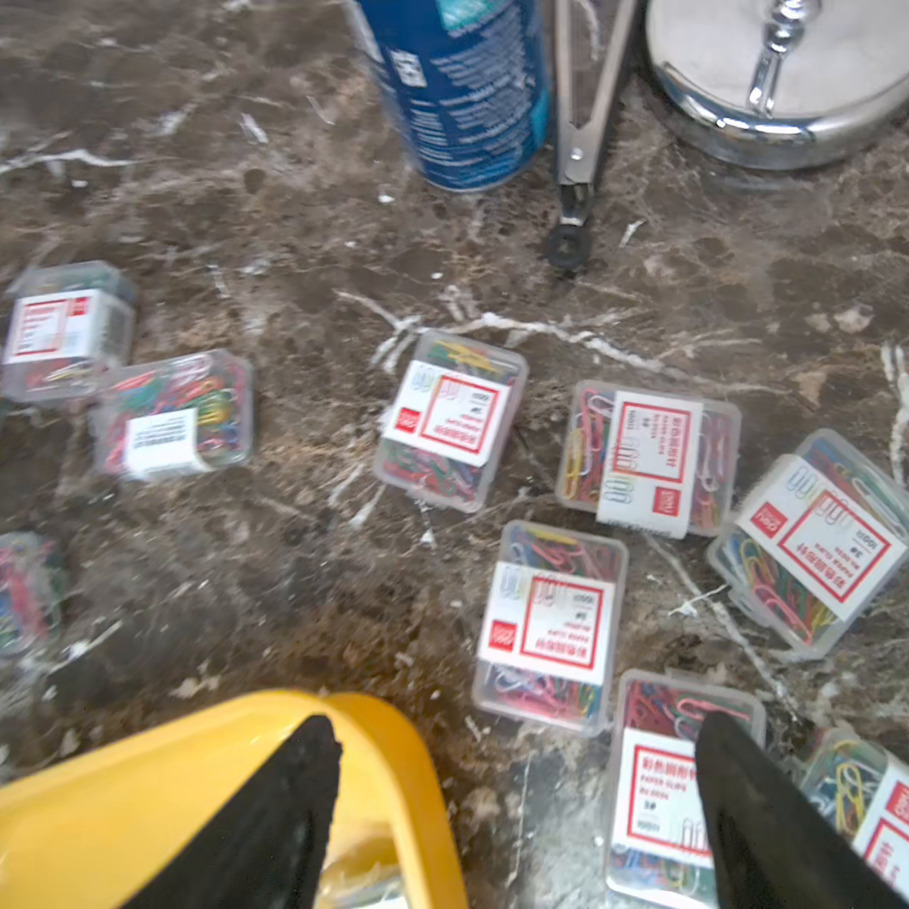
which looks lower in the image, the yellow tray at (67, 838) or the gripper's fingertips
The yellow tray at (67, 838)

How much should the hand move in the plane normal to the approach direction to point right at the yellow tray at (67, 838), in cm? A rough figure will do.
Left 20 centimetres / down 16 centimetres

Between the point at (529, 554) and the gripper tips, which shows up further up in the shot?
The point at (529, 554)

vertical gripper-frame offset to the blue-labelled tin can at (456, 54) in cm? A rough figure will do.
Up 13 centimetres

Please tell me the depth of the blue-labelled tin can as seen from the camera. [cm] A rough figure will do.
Roughly 20 centimetres

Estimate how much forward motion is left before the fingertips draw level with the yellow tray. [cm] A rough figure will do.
Roughly 7 centimetres

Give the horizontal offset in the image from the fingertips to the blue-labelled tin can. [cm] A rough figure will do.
Left 3 centimetres

